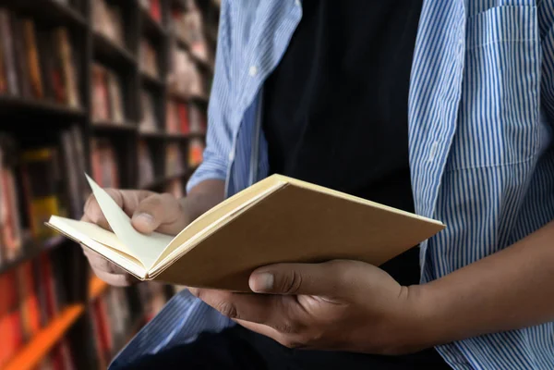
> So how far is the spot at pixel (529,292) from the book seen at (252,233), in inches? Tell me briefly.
~10.5 inches
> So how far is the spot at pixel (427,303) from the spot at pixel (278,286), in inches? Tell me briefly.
~5.7 inches
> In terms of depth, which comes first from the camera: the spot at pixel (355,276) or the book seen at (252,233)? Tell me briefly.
It's the book seen at (252,233).
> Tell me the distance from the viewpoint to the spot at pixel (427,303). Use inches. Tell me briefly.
Looks like 21.4 inches.
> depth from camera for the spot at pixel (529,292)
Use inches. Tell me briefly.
I'd say 21.9 inches.
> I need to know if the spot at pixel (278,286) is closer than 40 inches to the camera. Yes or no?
yes
